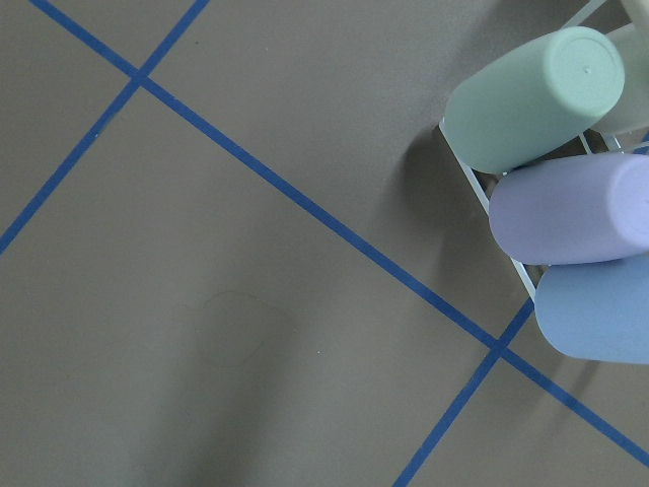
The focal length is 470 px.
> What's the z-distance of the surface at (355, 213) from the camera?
Approximately 41.6 centimetres.
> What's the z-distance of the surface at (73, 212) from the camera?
Approximately 41.1 centimetres.
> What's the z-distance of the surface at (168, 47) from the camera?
Approximately 42.3 centimetres.
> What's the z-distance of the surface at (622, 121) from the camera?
Approximately 34.6 centimetres.
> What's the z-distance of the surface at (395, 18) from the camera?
Approximately 42.8 centimetres.
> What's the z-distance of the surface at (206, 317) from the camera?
Approximately 40.7 centimetres.
